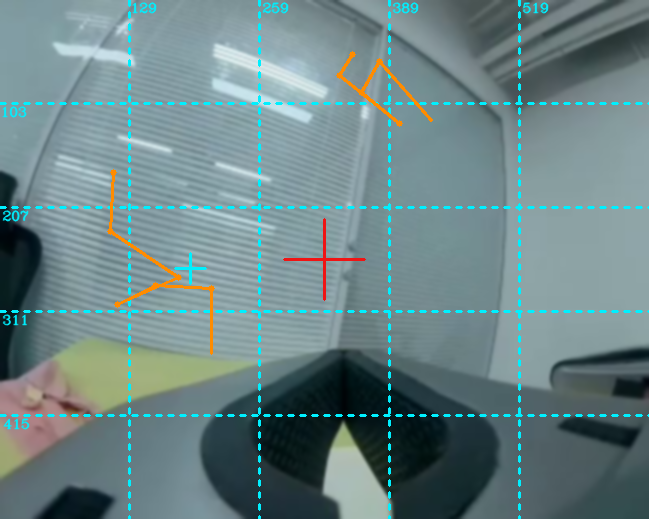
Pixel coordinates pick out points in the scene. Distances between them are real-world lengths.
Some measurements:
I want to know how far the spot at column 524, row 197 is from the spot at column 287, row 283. approximately 1596 millimetres
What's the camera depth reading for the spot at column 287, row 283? approximately 781 millimetres
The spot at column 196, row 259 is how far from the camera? approximately 671 millimetres
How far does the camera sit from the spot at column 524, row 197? approximately 1294 millimetres
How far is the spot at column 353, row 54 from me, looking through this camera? approximately 880 millimetres
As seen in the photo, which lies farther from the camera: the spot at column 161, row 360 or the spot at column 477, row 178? the spot at column 477, row 178
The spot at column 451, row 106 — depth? approximately 1137 millimetres
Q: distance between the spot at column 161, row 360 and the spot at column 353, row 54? approximately 1348 millimetres
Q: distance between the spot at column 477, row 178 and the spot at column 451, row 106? approximately 448 millimetres
